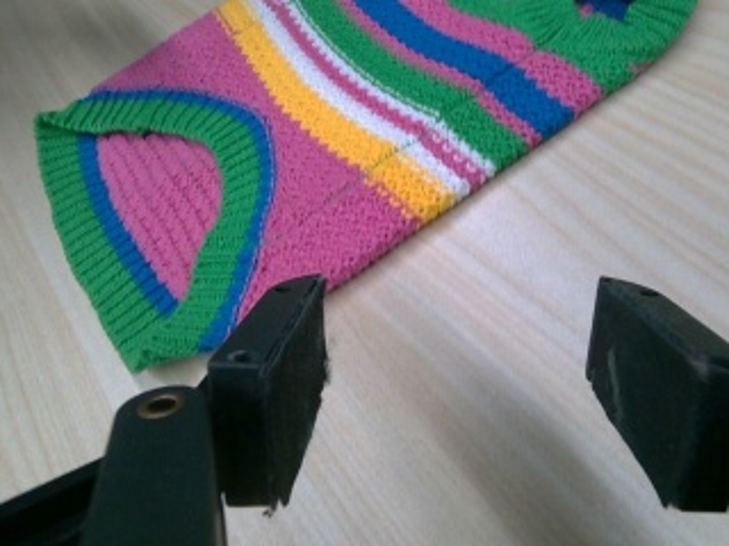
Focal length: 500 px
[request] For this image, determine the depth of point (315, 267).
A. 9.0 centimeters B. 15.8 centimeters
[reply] B
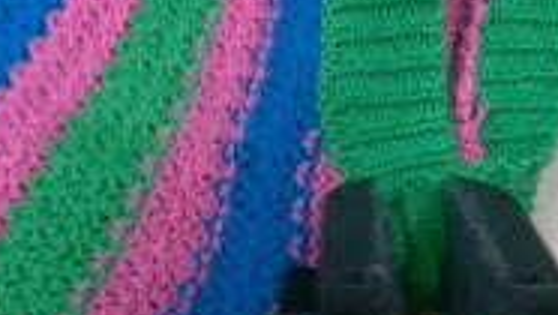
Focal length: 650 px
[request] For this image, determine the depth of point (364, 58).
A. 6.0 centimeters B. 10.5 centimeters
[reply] B
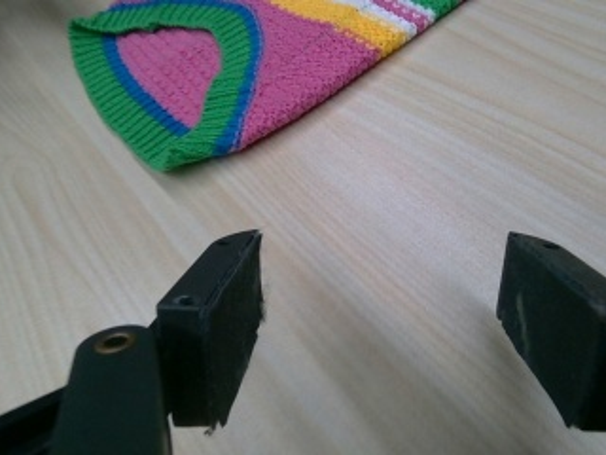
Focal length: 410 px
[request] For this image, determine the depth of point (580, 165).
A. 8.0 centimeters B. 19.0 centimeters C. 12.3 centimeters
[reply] C
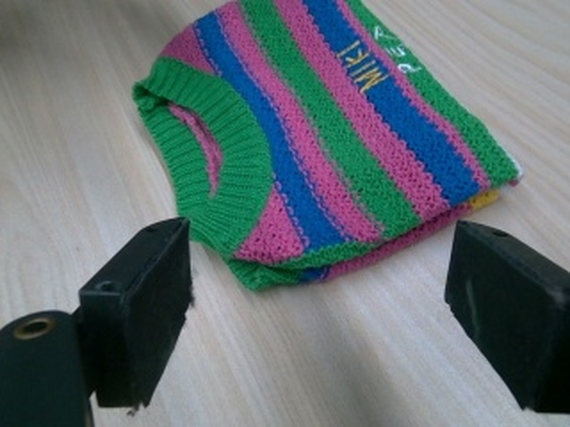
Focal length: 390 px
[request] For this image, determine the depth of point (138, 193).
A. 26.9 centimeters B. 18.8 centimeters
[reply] B
